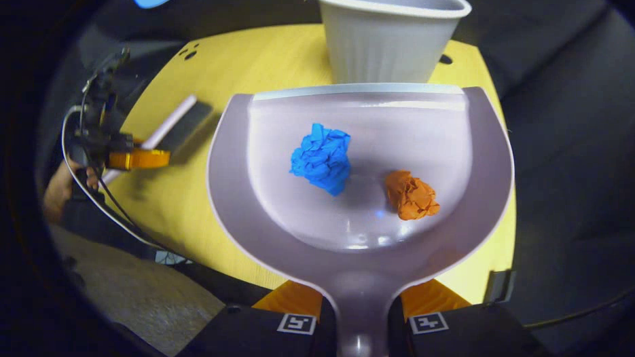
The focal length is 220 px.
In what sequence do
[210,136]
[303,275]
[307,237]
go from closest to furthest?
[303,275] → [307,237] → [210,136]

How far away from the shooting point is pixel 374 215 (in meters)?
0.146

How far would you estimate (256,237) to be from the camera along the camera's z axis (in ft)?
0.424

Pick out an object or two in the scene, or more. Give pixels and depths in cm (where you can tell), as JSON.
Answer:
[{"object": "white ribbed plastic garbage bin", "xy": [386, 32]}, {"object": "pale grey plastic dustpan", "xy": [277, 202], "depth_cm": 16.3}, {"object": "yellow wood-grain desktop", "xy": [250, 66], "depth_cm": 35.5}]

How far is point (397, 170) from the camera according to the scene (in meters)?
0.147

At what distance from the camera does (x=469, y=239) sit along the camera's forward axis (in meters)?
0.098

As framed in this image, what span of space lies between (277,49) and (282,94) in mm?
294

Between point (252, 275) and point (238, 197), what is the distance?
153mm

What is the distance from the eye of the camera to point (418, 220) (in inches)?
5.41

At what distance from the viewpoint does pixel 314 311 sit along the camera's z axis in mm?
82

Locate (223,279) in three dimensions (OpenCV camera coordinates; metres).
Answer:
(-0.131, 0.151, 0.240)

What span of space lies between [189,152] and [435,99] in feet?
1.155

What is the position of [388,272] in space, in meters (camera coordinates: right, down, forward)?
(0.038, 0.062, 0.108)

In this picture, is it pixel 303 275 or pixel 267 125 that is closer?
pixel 303 275

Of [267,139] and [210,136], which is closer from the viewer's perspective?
[267,139]

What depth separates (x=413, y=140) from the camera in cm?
14.6

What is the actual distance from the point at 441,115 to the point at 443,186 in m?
0.064

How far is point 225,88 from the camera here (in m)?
0.346
